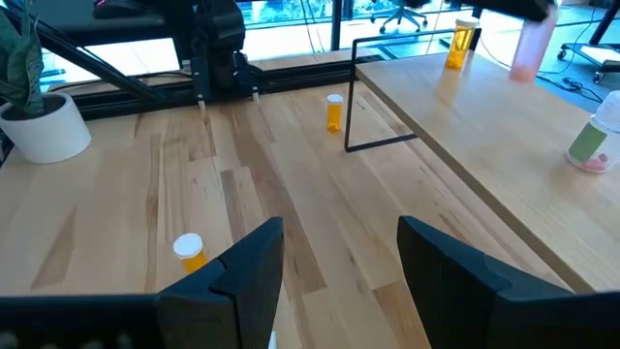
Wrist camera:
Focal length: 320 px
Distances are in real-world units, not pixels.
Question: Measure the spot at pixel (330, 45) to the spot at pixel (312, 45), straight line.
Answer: Close to 28.9 centimeters.

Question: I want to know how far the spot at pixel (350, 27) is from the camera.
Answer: Its depth is about 339.1 centimeters.

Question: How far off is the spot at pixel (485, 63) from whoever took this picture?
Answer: 43.6 centimeters from the camera.

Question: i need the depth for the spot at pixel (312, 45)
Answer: Around 298.5 centimeters.

